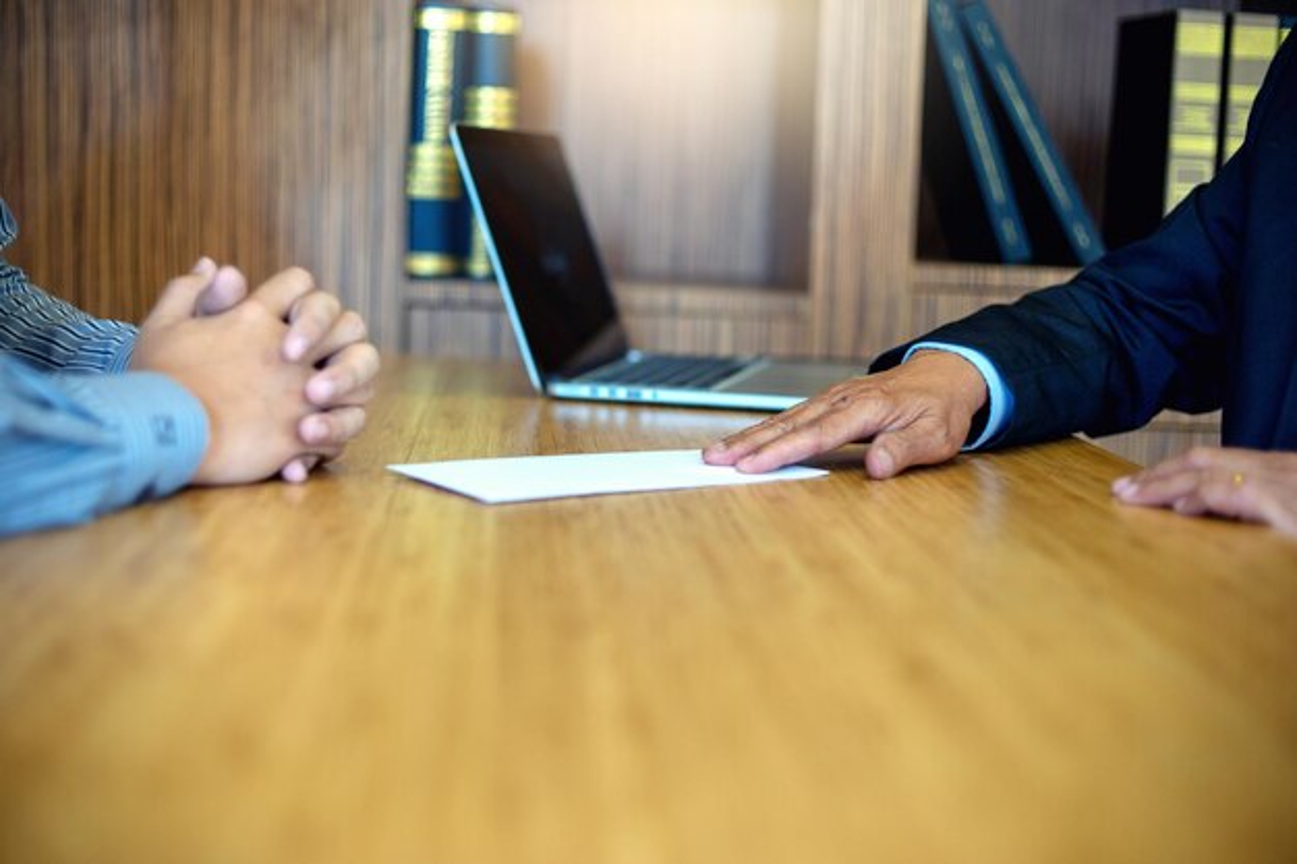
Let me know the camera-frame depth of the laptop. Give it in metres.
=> ~1.79 m.
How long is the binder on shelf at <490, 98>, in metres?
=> ~0.21 m.
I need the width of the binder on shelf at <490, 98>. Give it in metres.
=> ~0.04 m.
